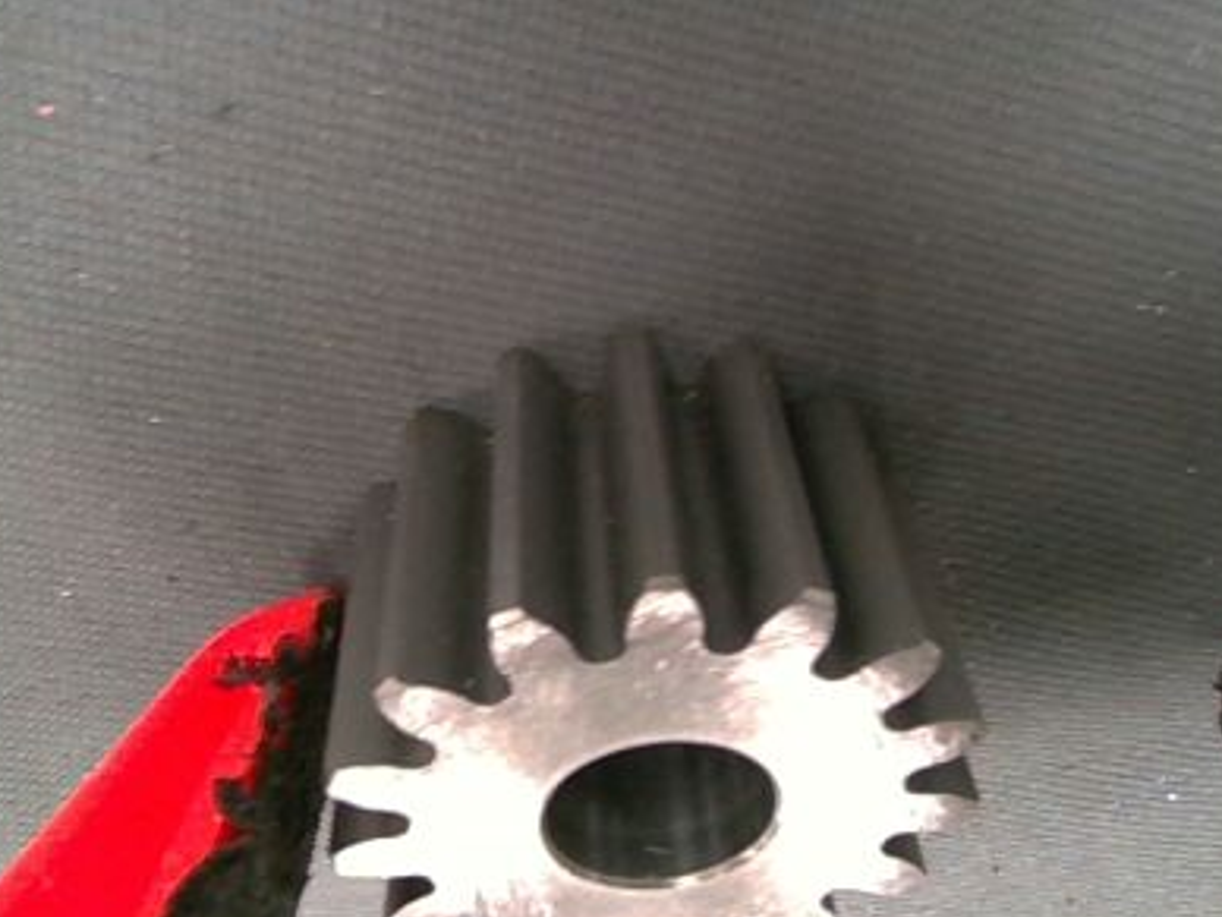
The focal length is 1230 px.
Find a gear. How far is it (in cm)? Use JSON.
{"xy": [653, 710], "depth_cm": 7.0}
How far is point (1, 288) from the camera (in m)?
0.075
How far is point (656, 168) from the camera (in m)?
0.076
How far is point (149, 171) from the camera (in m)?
0.072
